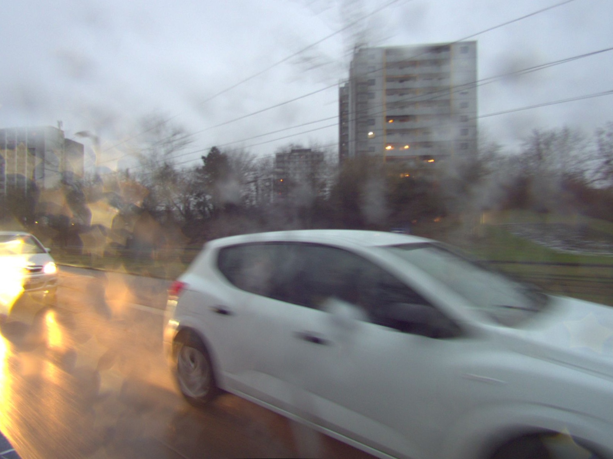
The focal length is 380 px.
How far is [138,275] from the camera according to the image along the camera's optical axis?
13413 mm

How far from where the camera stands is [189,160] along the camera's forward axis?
45.2ft

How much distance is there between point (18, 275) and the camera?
8934 millimetres

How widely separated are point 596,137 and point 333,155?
63.4 metres

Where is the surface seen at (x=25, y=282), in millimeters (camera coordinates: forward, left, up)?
(9087, 7041, -1292)

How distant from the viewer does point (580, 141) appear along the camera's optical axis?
6402 cm

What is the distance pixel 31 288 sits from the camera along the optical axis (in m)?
9.10

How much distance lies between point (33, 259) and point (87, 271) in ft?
22.5

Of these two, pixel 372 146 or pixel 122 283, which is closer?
pixel 372 146

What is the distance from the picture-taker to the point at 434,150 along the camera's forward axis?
81768mm

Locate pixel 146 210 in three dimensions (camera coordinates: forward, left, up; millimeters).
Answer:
(63015, 27101, 3073)

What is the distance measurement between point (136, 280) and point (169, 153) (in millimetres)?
5000

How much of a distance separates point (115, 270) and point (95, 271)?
1.77 meters

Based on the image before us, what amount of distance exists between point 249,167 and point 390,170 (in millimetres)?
17841

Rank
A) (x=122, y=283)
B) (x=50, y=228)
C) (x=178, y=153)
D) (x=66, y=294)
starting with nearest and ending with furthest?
(x=66, y=294), (x=122, y=283), (x=178, y=153), (x=50, y=228)

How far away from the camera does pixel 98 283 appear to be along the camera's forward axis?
11.8 m

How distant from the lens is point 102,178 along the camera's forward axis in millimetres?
42488

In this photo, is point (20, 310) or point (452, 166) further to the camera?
point (452, 166)

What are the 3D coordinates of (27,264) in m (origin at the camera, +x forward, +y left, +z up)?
(9.11, 7.00, -0.85)

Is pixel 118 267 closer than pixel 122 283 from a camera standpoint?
No

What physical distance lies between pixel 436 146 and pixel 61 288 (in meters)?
81.5

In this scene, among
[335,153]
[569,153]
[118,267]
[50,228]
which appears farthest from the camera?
[50,228]

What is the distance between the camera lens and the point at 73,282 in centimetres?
1176
